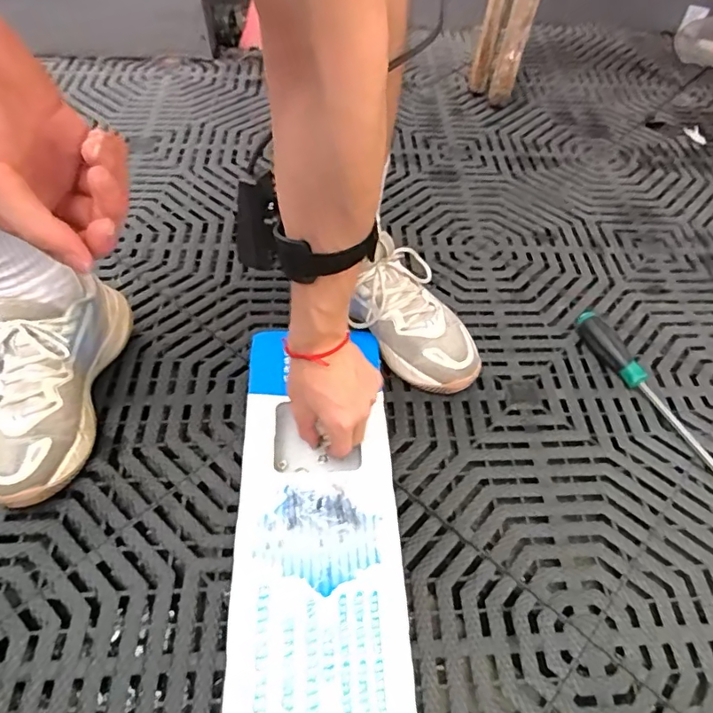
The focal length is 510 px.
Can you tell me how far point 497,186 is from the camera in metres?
0.885

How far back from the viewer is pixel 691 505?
51.1 cm

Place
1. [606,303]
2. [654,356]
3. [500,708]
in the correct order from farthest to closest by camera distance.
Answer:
[606,303] > [654,356] > [500,708]

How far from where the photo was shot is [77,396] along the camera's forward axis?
0.539 meters

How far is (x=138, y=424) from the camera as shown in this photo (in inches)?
22.55

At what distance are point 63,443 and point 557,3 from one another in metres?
1.387

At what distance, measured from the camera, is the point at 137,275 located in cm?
72.4

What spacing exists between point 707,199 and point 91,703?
3.560ft

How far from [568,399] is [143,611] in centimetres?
50.5

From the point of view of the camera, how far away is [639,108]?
106.1 centimetres

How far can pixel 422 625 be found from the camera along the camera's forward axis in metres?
0.434

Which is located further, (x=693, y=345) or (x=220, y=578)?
(x=693, y=345)

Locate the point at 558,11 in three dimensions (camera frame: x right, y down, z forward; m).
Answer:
(0.472, -0.792, 1.259)

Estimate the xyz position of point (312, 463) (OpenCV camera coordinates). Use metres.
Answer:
(-0.046, 0.115, 0.533)

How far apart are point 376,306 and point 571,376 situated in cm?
26.2

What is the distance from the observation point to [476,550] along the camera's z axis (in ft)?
1.576

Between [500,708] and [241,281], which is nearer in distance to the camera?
[500,708]

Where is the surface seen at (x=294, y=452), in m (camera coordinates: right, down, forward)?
(-0.065, 0.105, 0.539)

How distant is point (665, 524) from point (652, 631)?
11.5cm

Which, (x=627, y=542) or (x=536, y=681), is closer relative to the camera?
(x=536, y=681)

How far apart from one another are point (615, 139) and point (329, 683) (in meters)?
1.042

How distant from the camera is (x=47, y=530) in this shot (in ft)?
1.611

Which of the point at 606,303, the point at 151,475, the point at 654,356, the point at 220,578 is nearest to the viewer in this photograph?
the point at 220,578
